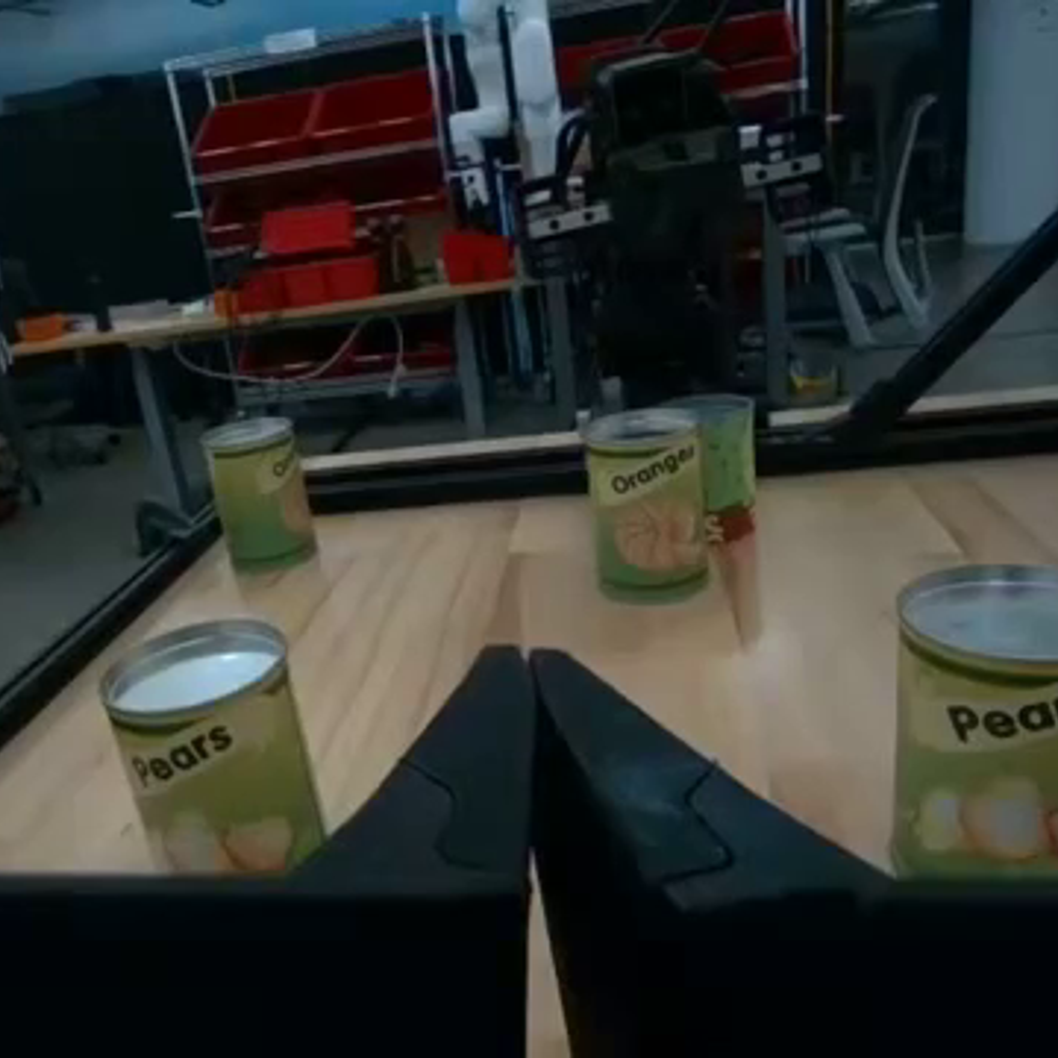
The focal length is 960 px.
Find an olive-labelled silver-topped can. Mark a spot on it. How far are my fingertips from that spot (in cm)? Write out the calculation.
Where the fingertips would meet: pixel (544, 705), depth ≈ 11.0 cm
Olive-labelled silver-topped can: pixel (257, 480), depth ≈ 67.5 cm
Forward = object depth - fingertip depth = 67.5 - 11.0 = 56.5 cm
Right of the fingertips ≈ -15.1 cm
Down from the fingertips ≈ -6.0 cm
Total distance = √(forward² + right² + down²) = √(56.5² + (-15.1)² + (-6.0)²) = 58.8 cm
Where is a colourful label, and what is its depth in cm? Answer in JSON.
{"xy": [1015, 739], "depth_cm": 27.4}
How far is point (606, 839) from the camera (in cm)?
7.3
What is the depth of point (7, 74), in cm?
445.4
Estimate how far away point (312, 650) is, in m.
0.561
